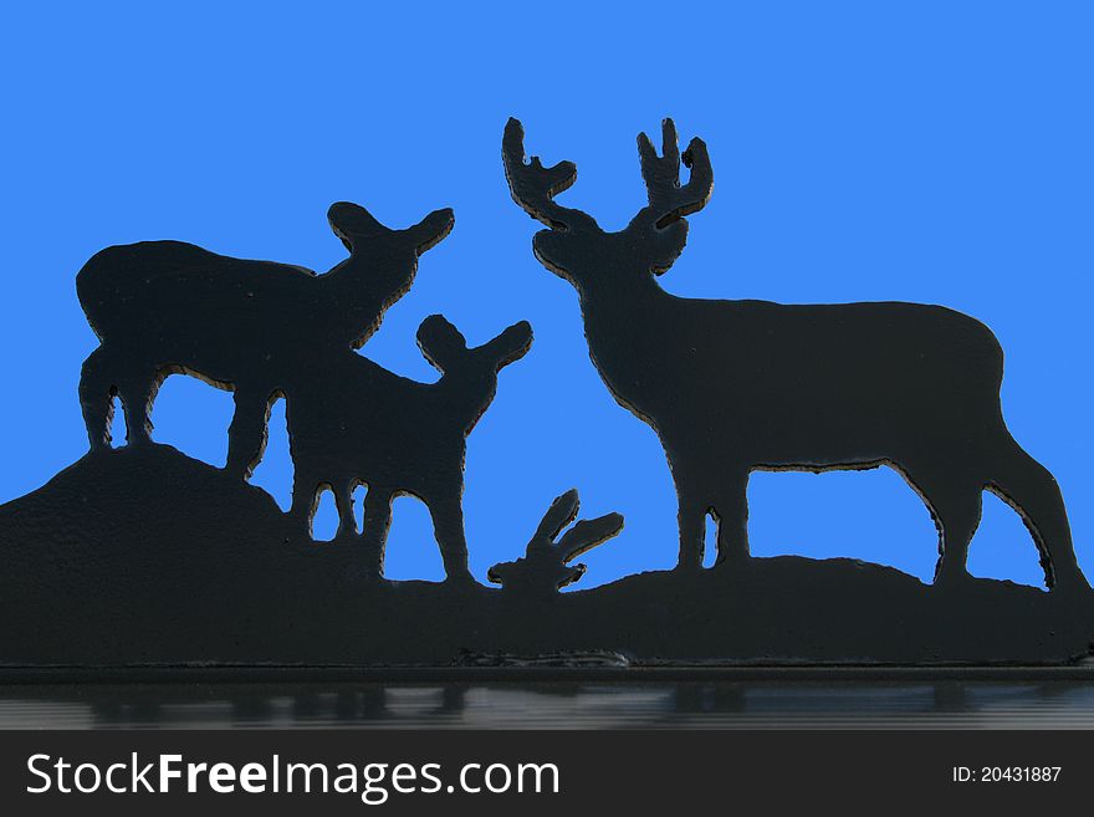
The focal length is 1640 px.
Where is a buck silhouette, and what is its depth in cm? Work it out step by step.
Pixel: (786, 373)
Edges: (512, 194), (1084, 582)
Span in the image = √((1084 - 512)² + (582 - 194)²) = 691 px
True span ≈ 30.0 cm
Distance from the camera = focal length × true span / span in the image = 1640 × 30.0 / 691 = 71.2 cm
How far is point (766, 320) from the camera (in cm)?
71.8
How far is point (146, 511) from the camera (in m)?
0.699
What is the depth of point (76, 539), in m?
0.697
